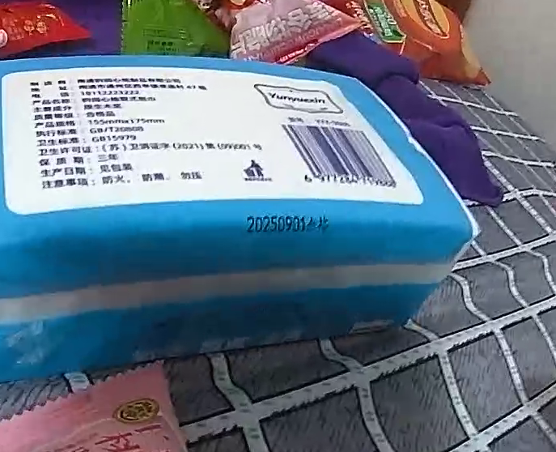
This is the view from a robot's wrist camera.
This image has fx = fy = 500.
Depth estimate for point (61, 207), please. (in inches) 3.8
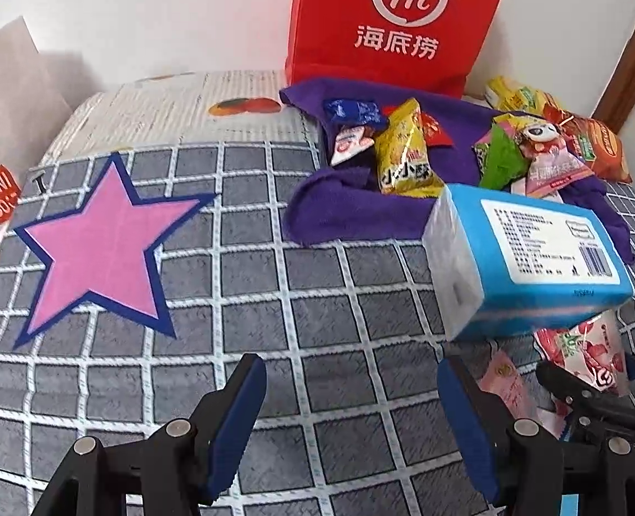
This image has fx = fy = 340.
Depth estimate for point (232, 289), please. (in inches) 8.1
